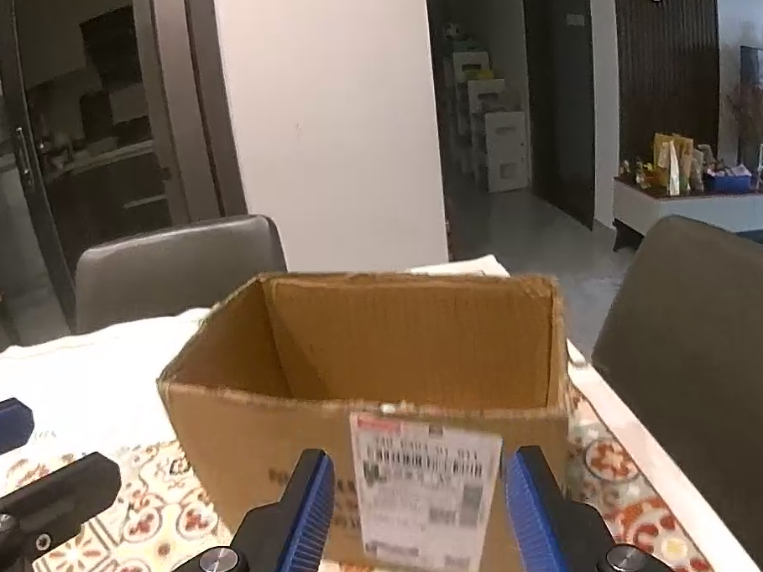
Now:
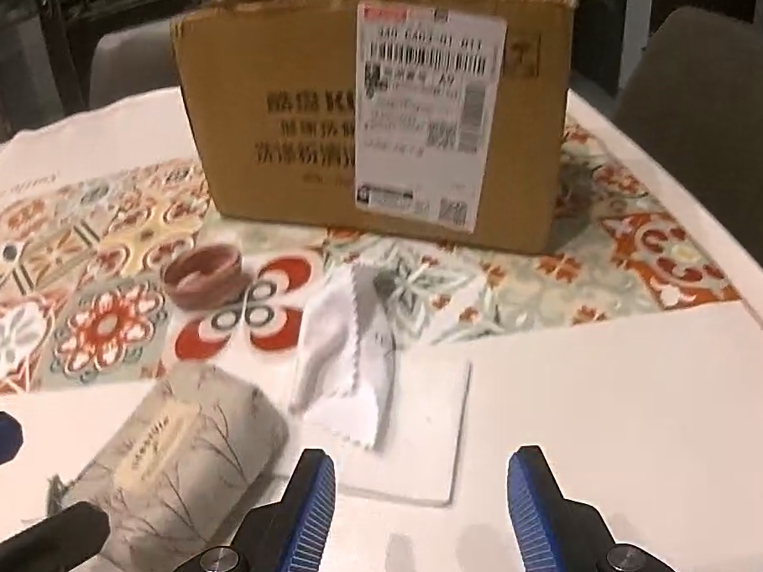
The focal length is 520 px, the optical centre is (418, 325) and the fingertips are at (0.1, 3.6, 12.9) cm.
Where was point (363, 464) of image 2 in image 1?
out of view
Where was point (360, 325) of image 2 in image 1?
out of view
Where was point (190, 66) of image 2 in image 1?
[185, 433]
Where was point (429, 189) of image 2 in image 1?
[433, 549]
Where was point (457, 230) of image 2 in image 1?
out of view
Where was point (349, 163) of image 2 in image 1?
[355, 527]
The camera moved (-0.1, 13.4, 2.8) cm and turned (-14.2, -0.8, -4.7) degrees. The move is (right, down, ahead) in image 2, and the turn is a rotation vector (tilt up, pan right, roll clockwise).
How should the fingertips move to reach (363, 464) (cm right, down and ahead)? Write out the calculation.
Same point in image 1: out of view, so can't triangulate
Depth by eye ≈ 20.0 cm
Right of the camera ≈ -2.2 cm
Down from the camera ≈ 5.5 cm
Offset = (right, down, depth) − fingertips = (-2.2, 5.5, 20.0) − (0.1, 3.6, 12.9) = (-2.3, 1.9, 7.1) cm
Between the fingers? no
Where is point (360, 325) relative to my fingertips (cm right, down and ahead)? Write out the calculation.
Same point in image 1: out of view, so can't triangulate
Depth by eye ≈ 23.0 cm
Right of the camera = (x − centre x) × depth / focal length = (360 − 418) × 23.0 / 520 = -2.6 cm
Down from the camera = (y − centre y) × depth / focal length = (325 − 325) × 23.0 / 520 = 0.0 cm
Offset = (right, down, depth) − fingertips = (-2.6, 0.0, 23.0) − (0.1, 3.6, 12.9) = (-2.7, -3.6, 10.1) cm
Between the fingers? no
